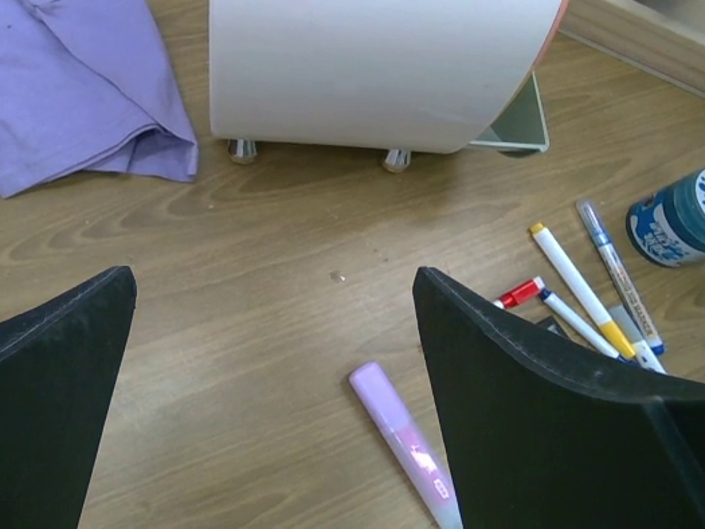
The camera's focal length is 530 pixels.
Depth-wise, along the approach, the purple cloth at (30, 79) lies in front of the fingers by 9.4in.
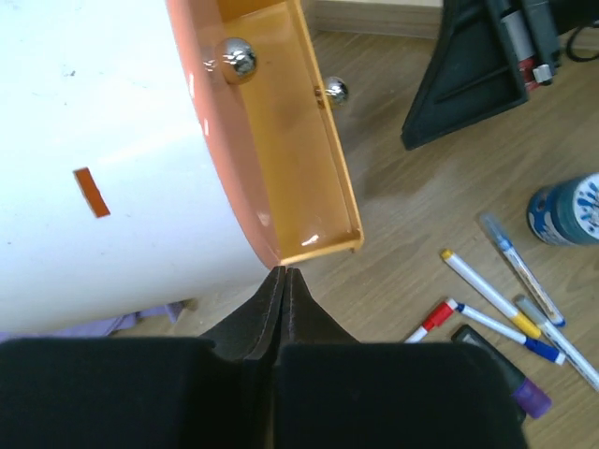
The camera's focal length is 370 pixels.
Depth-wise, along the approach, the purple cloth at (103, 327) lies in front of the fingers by 3.2in.
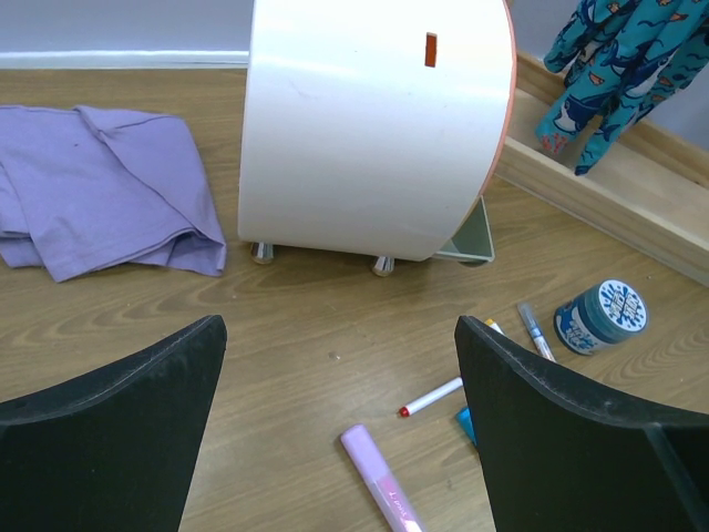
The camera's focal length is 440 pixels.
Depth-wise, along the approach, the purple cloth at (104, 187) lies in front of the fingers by 8.9in.
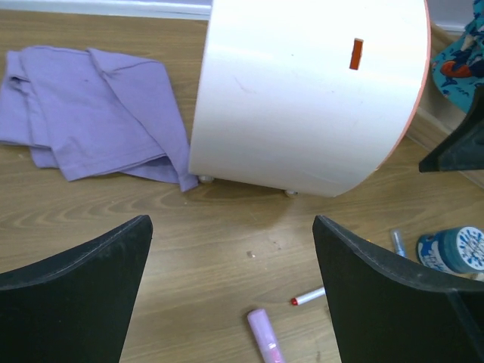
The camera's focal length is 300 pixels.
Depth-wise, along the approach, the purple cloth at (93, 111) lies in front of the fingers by 8.9in.
